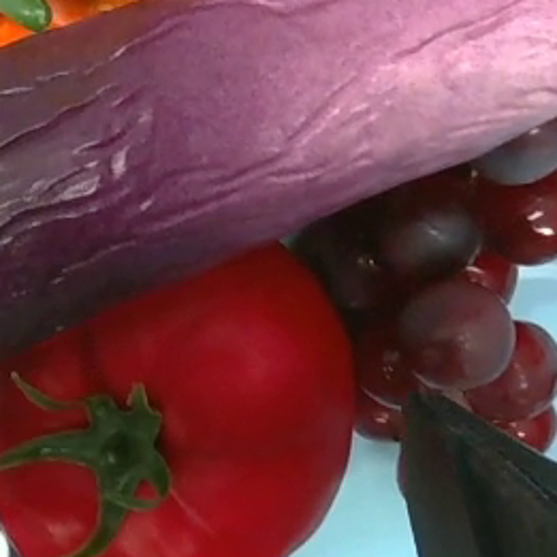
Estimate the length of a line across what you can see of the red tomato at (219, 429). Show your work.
Real size ≈ 7.2 cm
Endpoints: (3, 526), (350, 371)
Size in pixels = √((350 - 3)² + (526 - 371)²) = 380 px
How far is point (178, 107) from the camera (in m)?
0.103
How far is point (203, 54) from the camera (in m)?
0.102
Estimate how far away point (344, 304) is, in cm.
17.3
